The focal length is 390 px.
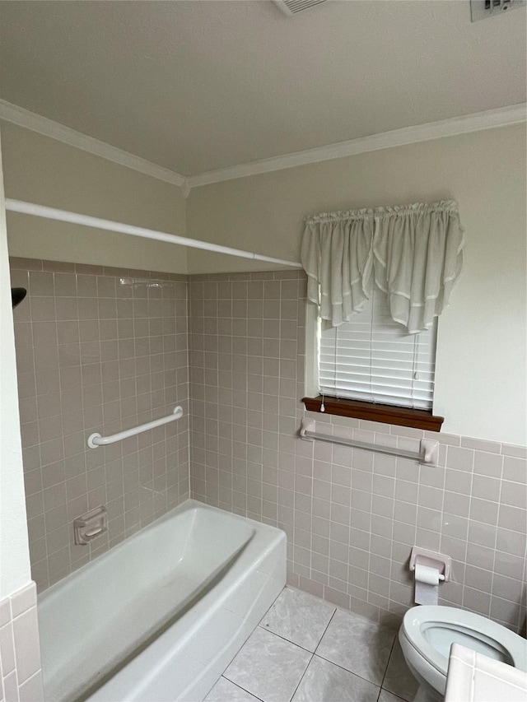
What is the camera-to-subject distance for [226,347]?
2.32 metres

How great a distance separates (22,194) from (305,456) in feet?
5.94

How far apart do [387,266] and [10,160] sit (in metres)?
1.64

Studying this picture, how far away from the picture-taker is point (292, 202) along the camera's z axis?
80.1 inches

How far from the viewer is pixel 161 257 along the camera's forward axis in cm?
225

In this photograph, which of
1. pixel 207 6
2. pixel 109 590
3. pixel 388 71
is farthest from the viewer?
pixel 109 590

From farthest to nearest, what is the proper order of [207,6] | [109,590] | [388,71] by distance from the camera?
1. [109,590]
2. [388,71]
3. [207,6]

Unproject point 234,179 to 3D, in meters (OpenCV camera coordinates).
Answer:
(-0.17, -0.98, 2.20)

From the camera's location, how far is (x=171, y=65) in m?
1.25

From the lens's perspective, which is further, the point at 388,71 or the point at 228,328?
the point at 228,328

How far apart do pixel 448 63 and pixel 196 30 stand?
0.79m

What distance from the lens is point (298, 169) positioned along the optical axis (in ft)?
6.57

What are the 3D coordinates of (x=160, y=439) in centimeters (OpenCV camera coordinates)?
(-62, 53, 234)

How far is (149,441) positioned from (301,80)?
6.28 feet

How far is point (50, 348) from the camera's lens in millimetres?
1730

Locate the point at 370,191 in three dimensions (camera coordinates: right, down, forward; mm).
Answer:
(510, -758, 1830)

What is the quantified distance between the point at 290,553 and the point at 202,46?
236cm

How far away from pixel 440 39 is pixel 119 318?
1732 mm

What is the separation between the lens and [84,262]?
72.4 inches

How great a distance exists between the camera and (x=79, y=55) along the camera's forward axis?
120 centimetres

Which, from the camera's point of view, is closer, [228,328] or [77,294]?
[77,294]

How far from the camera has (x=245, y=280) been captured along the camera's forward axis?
220cm

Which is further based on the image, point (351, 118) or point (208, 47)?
point (351, 118)
